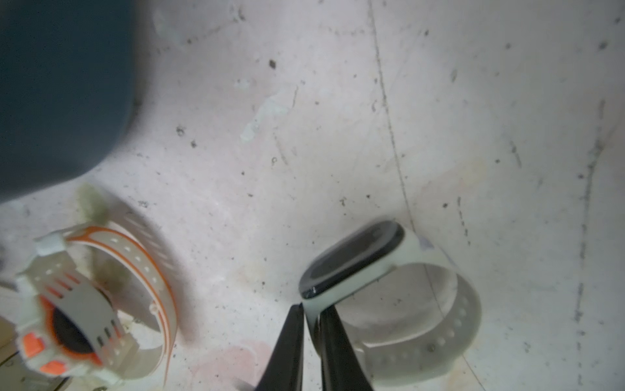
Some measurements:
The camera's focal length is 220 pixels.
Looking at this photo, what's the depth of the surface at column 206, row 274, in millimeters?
101 millimeters
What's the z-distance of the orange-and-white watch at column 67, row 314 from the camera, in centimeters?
8.2 centimeters
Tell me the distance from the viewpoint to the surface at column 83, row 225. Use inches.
3.4 inches
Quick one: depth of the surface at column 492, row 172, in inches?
3.3 inches
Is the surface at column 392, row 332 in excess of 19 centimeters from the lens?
no
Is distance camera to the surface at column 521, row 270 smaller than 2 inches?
no
